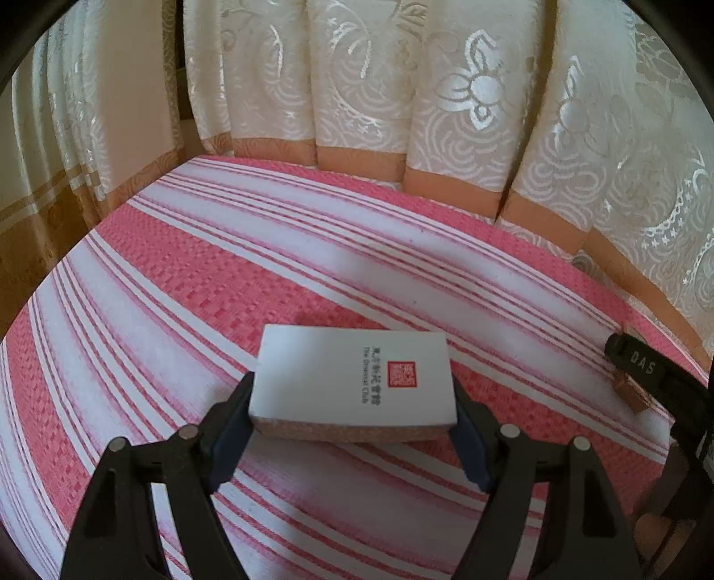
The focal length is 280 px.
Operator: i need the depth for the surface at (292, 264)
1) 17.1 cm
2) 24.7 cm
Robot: 1
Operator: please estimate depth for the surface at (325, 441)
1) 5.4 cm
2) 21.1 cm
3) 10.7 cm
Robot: 3
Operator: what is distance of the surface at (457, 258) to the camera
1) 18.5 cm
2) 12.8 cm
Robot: 1
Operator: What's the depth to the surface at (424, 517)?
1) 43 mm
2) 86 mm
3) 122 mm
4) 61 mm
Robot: 2
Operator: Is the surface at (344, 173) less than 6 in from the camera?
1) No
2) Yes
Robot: 1
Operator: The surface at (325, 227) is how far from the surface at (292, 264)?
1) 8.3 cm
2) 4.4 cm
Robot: 2
